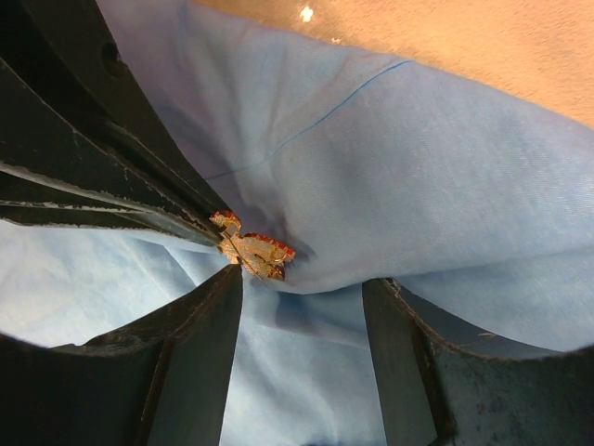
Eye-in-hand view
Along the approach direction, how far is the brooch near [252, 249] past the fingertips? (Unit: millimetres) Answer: around 9 millimetres
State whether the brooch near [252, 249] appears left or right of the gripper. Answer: left
